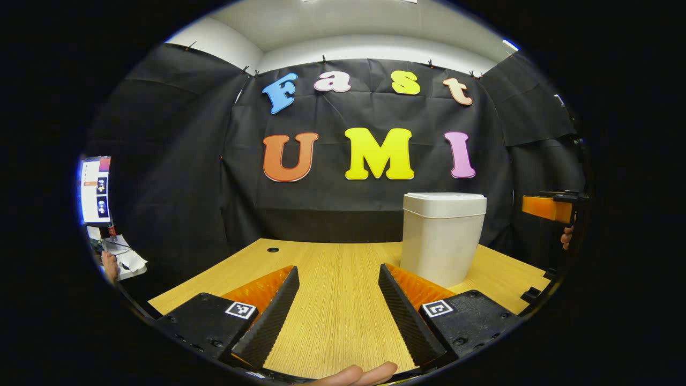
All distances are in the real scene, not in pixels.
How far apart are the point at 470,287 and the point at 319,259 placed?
1.629 feet

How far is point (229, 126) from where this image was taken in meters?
0.76

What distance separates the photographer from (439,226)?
298 mm

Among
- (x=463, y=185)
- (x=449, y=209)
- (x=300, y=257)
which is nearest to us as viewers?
(x=449, y=209)

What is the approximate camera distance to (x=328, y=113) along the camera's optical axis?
0.80m

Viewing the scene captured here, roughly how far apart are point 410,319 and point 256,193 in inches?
34.08

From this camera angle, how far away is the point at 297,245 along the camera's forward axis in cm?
71.7

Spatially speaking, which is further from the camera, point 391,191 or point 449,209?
point 391,191

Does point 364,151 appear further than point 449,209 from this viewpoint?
Yes

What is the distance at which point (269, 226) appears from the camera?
0.80 m

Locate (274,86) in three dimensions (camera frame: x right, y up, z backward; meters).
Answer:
(-0.409, 0.792, -0.792)

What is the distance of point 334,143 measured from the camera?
31.68 inches

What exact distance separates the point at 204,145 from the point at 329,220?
2.577 feet

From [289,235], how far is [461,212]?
73.8cm

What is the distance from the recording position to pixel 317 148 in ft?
2.64

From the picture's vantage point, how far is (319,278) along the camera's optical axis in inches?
16.66

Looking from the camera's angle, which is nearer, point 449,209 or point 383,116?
point 449,209

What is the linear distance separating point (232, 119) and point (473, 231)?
1199mm

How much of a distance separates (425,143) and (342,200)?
1.871 ft

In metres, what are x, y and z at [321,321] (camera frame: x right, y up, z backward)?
(-0.036, -0.267, -0.244)

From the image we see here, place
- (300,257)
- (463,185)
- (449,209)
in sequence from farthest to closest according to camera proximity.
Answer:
(463,185) > (300,257) > (449,209)

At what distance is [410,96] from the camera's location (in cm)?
78.8

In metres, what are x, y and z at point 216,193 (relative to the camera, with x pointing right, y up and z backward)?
(-0.656, 0.028, -0.734)
